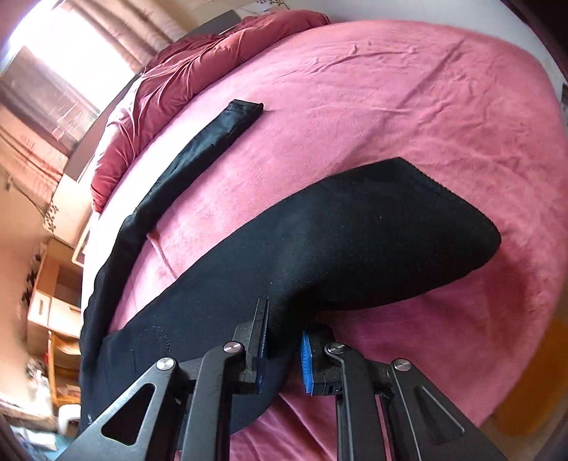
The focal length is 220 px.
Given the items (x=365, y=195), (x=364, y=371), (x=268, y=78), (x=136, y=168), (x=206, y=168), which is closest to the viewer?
(x=364, y=371)

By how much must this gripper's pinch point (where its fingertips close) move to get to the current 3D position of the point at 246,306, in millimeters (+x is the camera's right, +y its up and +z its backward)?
(-31, -15, -52)

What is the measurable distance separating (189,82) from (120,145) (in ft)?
1.445

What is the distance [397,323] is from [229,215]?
0.701 ft

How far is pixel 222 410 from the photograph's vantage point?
4.7 cm

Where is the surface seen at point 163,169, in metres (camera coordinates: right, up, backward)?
(-0.303, 0.197, -0.480)

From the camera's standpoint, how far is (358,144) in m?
0.219

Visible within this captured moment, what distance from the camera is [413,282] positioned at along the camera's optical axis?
0.420 feet

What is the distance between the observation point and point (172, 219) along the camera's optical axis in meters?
0.328

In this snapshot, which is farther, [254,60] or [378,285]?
[254,60]

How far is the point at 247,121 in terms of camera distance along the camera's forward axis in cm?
34.5

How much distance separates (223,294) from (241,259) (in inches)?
1.45

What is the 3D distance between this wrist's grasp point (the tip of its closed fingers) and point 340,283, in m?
0.041

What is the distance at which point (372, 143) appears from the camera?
210 millimetres

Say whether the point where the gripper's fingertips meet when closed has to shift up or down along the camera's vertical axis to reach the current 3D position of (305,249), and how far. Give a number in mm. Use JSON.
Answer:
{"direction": "up", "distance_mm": 34}

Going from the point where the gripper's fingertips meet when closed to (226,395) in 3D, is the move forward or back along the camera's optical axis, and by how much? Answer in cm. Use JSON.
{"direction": "back", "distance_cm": 7.4}

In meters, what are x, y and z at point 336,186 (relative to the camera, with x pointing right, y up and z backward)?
(0.048, 0.053, -0.185)

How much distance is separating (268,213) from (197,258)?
11.0 cm

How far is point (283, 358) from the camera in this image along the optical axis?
13.5 centimetres

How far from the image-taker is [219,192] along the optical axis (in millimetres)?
294

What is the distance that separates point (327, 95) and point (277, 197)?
214 mm

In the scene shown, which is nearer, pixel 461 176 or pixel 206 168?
pixel 461 176

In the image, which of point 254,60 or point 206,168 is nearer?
point 206,168

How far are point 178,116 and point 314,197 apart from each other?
0.887 metres

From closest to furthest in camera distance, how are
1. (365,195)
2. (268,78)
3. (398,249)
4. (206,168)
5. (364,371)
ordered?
(364,371) → (398,249) → (365,195) → (206,168) → (268,78)

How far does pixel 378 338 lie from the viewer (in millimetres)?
129

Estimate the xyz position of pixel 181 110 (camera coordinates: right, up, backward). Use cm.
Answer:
(-45.3, 61.9, -78.3)
